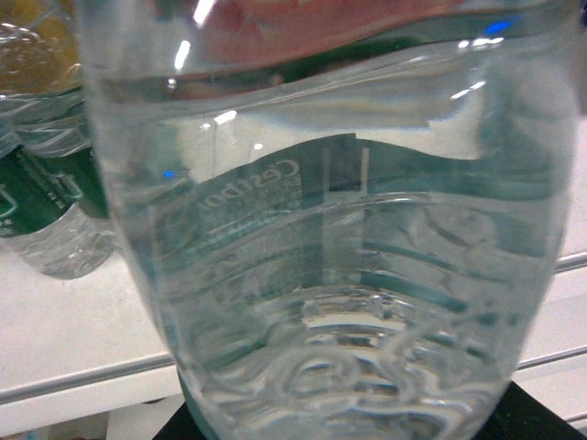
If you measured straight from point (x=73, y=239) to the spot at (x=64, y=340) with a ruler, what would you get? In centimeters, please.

7.3

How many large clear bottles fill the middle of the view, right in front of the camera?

There is one.

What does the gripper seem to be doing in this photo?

picking up or moving a bottle

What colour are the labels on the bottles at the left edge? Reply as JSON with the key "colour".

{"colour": "green"}

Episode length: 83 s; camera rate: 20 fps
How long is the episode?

83 s

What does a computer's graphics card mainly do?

It produces the images that are shown on the screen.

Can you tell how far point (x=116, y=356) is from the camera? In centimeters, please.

25.1

